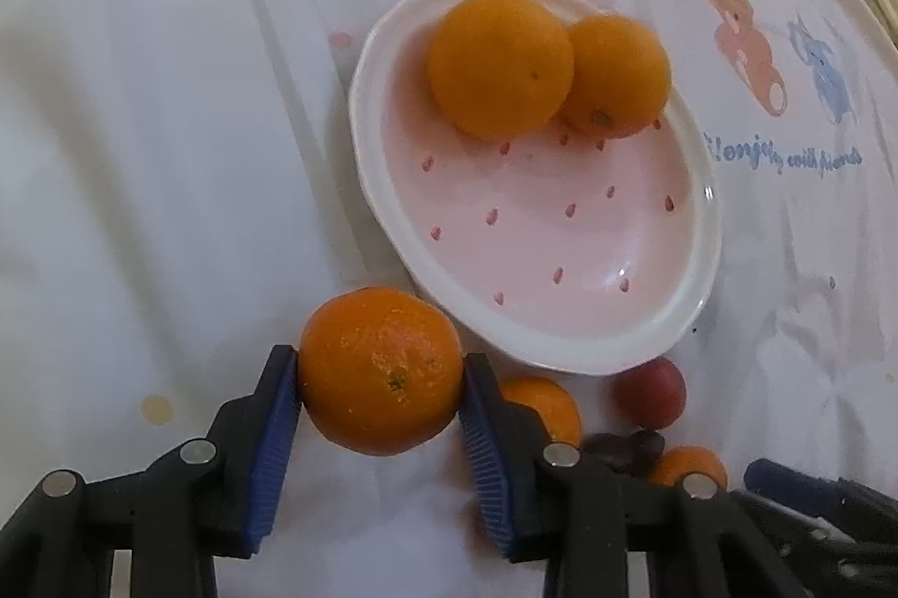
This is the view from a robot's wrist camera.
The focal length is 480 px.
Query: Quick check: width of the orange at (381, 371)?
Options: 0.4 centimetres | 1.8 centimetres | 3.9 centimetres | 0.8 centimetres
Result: 3.9 centimetres
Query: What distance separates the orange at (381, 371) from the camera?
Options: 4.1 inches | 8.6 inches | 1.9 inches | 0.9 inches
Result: 4.1 inches
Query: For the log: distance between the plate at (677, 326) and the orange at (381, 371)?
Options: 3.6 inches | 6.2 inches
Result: 6.2 inches
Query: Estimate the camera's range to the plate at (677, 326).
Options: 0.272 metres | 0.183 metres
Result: 0.183 metres
